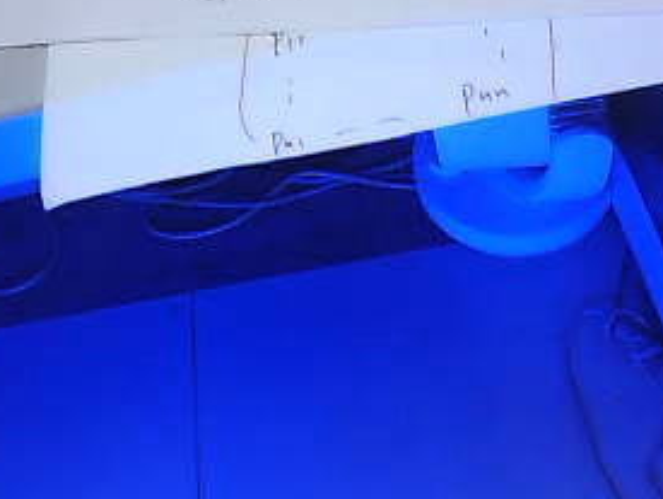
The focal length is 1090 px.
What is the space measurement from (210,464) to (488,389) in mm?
142

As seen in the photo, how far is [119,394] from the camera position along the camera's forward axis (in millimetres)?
582

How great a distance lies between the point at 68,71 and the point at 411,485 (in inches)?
12.77

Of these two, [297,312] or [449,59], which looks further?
[297,312]

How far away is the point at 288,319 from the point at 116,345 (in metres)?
0.094

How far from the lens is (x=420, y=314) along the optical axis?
1.918ft

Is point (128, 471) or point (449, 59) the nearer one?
point (449, 59)

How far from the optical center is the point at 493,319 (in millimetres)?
578

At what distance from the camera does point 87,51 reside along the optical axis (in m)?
0.272

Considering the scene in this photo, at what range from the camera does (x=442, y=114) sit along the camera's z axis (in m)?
0.243

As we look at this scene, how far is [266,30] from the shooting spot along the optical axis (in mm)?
266

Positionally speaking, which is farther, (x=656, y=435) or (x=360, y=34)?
(x=656, y=435)

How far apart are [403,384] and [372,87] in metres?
0.332

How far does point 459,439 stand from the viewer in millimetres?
544

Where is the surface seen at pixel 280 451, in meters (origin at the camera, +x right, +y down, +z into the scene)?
(-0.025, 0.099, 0.553)

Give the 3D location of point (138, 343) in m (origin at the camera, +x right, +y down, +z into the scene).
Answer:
(-0.104, 0.051, 0.598)

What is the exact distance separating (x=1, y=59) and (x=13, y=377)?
0.352 meters

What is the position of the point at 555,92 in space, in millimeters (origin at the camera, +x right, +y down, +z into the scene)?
(50, -35, 242)

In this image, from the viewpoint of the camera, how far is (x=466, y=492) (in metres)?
0.530

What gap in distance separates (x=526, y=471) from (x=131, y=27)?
33.4 cm

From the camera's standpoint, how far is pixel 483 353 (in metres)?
0.568
